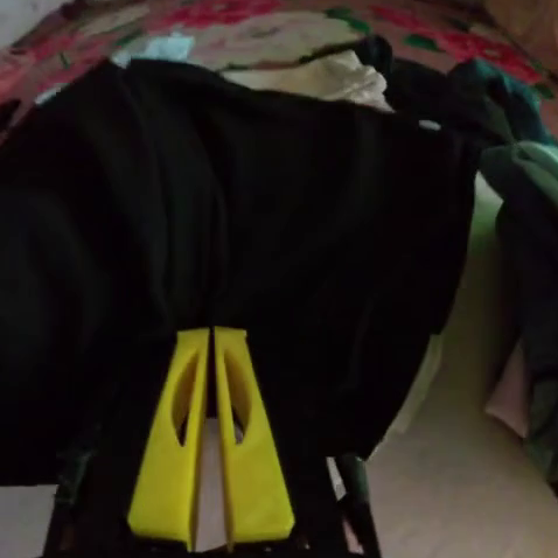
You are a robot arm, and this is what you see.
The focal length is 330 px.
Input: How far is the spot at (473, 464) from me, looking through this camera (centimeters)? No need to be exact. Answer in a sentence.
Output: The depth of the spot at (473, 464) is 24 centimeters.
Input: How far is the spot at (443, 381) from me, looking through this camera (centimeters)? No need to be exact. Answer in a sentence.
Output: The depth of the spot at (443, 381) is 28 centimeters.
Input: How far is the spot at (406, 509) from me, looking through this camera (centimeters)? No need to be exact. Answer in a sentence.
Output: The depth of the spot at (406, 509) is 22 centimeters.
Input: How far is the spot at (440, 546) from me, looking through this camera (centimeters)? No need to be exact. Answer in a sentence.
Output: The depth of the spot at (440, 546) is 21 centimeters.
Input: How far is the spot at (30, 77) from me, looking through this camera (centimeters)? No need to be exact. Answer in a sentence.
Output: The depth of the spot at (30, 77) is 88 centimeters.
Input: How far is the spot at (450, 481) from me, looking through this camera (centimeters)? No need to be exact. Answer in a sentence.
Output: The depth of the spot at (450, 481) is 23 centimeters.
